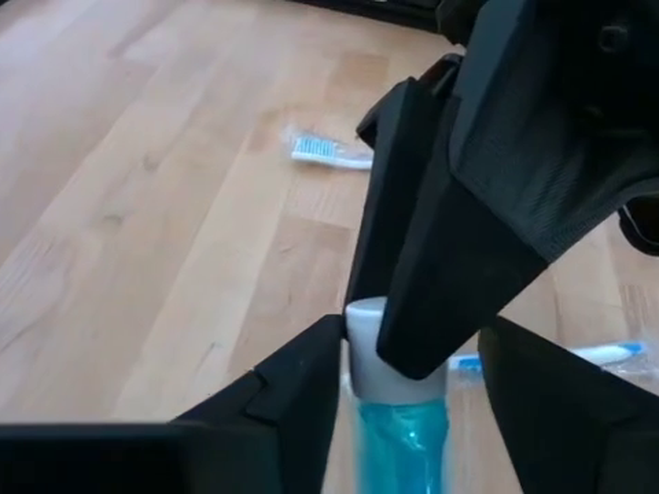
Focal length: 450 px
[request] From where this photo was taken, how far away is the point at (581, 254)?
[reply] Somewhere near 29.9 centimeters.
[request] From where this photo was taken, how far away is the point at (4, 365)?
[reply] Somewhere near 23.1 centimeters.
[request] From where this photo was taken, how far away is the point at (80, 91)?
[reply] Somewhere near 35.6 centimeters.
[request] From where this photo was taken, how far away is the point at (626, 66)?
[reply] Somewhere near 7.4 centimeters.
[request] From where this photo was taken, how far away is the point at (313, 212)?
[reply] Somewhere near 30.4 centimeters.
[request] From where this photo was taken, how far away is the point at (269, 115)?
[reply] Somewhere near 35.9 centimeters.
